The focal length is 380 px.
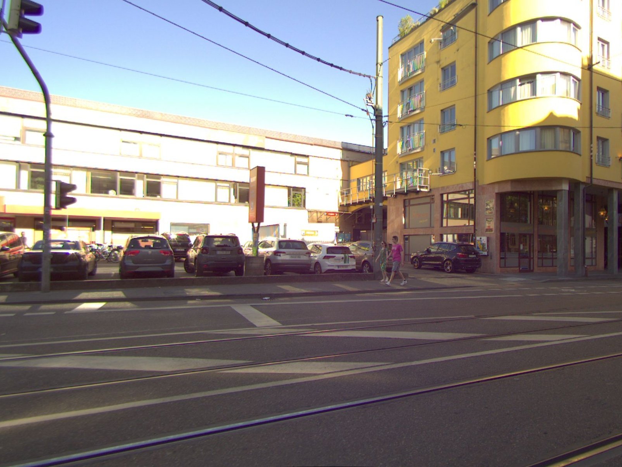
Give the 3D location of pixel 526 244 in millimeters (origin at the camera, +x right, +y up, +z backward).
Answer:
(13201, -638, -22778)

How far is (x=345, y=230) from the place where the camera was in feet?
125

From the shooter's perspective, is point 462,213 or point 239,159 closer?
point 462,213

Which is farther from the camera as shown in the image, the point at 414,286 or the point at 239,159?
the point at 239,159

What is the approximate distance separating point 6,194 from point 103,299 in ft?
72.1

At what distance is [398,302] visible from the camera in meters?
10.3

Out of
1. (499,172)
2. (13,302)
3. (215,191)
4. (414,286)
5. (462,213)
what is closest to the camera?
(13,302)

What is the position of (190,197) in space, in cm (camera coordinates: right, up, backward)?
(-985, 282, -3212)

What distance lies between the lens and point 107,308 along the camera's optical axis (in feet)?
30.1

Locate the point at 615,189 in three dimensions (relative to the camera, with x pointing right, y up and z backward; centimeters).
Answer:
(1983, 277, -2388)

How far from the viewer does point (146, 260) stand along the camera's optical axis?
13108 mm

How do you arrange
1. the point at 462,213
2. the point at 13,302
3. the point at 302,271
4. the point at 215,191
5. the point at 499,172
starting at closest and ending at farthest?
the point at 13,302
the point at 302,271
the point at 499,172
the point at 462,213
the point at 215,191

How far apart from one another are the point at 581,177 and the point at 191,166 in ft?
89.1

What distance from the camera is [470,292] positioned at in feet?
41.8

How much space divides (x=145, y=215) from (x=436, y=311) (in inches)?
970

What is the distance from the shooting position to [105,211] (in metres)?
27.2

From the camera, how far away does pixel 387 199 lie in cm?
3032

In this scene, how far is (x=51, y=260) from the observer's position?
12149 mm

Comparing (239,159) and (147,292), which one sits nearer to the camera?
(147,292)

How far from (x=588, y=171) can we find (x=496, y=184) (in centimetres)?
504

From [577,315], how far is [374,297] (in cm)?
533

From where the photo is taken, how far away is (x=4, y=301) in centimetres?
987

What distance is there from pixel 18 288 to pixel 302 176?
1047 inches
